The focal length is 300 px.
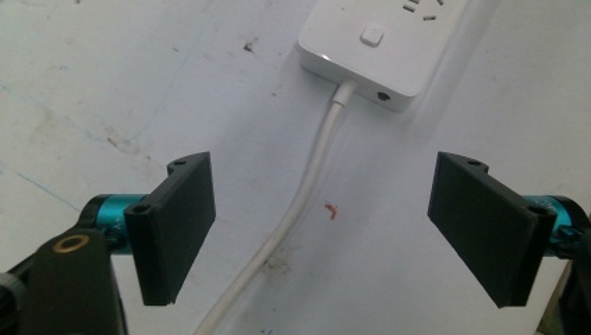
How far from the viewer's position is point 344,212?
0.674 feet

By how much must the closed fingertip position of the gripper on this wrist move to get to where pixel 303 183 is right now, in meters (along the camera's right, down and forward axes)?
(-0.004, 0.003, 0.096)

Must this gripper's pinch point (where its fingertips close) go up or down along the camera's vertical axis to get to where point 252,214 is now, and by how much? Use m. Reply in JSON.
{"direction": "down", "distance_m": 0.025}

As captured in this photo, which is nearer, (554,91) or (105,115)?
(554,91)

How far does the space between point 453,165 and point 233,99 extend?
167 mm

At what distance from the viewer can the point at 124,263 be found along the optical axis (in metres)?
0.21

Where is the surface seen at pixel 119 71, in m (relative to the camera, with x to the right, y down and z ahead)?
(-0.139, -0.075, 0.236)

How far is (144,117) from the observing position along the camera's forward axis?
22.9 centimetres

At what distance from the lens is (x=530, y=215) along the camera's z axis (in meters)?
0.07

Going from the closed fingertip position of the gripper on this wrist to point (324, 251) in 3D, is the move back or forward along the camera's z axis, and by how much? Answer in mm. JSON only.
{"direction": "forward", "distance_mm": 90}

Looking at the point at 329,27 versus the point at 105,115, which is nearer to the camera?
the point at 329,27

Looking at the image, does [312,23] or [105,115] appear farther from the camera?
[105,115]

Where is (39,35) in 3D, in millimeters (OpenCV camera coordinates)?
(-211, -109, 248)

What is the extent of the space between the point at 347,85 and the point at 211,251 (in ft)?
0.48

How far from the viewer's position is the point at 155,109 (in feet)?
0.75

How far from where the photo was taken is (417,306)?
0.19 metres

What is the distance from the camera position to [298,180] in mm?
211

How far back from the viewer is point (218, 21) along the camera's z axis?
0.23 m

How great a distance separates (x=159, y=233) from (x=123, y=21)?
9.46 inches

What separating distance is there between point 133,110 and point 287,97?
119 mm

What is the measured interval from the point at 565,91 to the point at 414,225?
0.14m

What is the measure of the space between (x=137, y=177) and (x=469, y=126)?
23.9 cm

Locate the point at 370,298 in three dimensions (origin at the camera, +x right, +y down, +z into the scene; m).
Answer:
(0.048, 0.085, 0.197)

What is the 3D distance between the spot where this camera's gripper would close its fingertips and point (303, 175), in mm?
98

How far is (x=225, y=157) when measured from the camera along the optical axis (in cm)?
21.8
